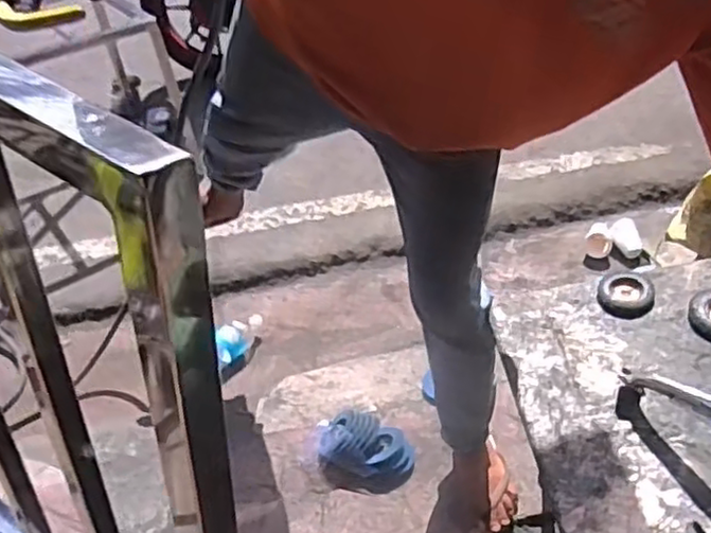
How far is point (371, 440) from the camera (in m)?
1.323
